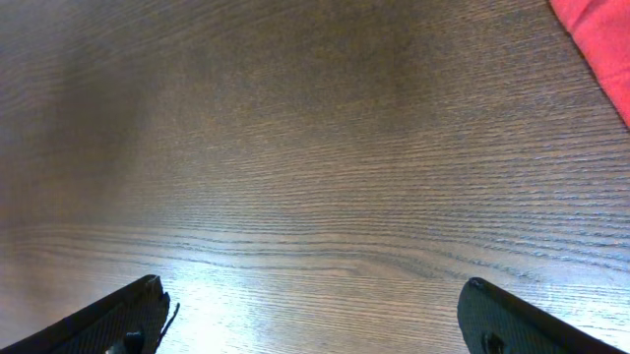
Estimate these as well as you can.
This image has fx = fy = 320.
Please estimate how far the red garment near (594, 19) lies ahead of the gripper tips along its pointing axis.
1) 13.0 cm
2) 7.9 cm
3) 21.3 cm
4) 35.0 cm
2
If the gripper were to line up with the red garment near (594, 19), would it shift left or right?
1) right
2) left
1
